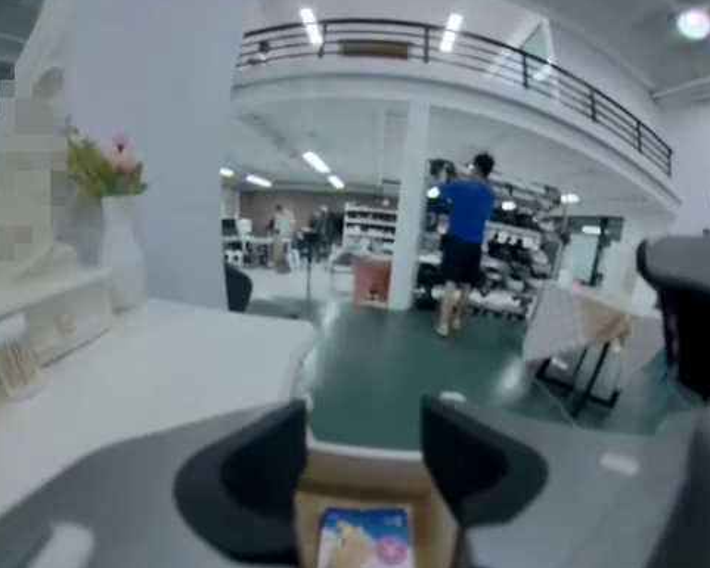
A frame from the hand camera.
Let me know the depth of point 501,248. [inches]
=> Roughly 94.6 in
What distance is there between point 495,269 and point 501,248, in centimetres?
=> Roughly 26.4 cm
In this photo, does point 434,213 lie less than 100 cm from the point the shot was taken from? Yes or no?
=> No
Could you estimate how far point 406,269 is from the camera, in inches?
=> Roughly 95.2 in
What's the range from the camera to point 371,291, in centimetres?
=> Roughly 271.9 cm
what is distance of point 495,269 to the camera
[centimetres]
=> Roughly 244.6 cm
